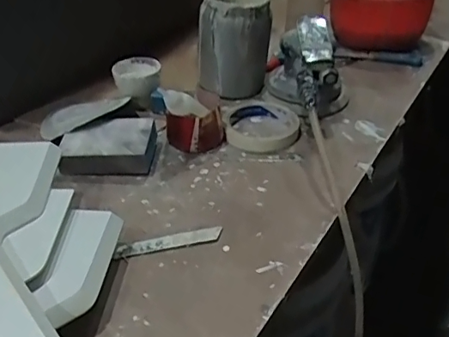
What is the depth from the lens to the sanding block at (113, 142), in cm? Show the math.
Opposite edges: (59, 146), (156, 146)
True size parallel to the image plane ≈ 10.7 cm
Size in pixels = 156 − 59 = 97 px
Focal length ≈ 500 px
Depth = focal length × true size ÷ size in pixels = 500 × 10.7 ÷ 97 = 55.2 cm
